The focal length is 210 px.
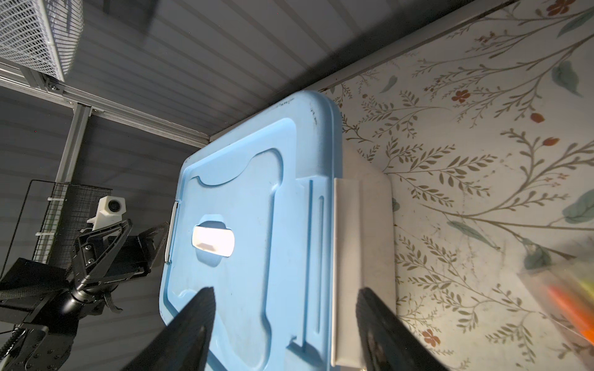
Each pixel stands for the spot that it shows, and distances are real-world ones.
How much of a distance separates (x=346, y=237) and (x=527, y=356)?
0.627ft

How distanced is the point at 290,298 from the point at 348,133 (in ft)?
0.879

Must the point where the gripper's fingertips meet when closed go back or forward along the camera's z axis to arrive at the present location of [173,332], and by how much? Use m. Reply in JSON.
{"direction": "back", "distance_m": 0.029}

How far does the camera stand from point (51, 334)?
1.009 feet

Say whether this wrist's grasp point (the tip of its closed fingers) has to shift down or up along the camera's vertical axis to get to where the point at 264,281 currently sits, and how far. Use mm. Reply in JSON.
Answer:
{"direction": "down", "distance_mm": 21}

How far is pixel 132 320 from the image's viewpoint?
702mm

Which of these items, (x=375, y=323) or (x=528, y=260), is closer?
(x=375, y=323)

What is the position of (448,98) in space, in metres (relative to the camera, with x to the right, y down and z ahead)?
(0.191, -0.089, 0.243)

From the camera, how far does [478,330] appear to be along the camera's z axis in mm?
193

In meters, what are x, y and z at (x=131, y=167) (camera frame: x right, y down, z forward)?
(-0.530, -0.042, 0.718)

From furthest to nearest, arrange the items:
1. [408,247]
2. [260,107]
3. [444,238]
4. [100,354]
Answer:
[100,354] > [260,107] > [408,247] > [444,238]

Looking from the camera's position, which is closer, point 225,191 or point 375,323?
point 375,323

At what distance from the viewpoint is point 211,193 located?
258mm

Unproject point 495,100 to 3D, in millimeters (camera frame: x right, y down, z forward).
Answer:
(214, -76, 212)

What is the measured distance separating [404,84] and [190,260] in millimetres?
362

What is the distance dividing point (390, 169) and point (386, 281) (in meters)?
0.131

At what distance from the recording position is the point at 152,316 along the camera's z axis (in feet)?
2.433

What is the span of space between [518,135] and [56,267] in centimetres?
62.4

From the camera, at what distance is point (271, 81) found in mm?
471

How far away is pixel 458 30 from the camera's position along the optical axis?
9.78 inches

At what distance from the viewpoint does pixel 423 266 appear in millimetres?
232

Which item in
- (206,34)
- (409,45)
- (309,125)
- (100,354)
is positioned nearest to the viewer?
(309,125)

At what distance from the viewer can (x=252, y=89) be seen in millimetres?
513

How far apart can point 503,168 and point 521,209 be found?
3.7 centimetres

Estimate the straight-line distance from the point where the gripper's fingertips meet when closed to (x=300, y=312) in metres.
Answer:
0.043

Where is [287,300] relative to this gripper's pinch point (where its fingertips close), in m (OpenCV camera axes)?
(0.002, 0.024, 0.043)

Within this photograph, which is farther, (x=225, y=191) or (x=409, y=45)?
(x=409, y=45)
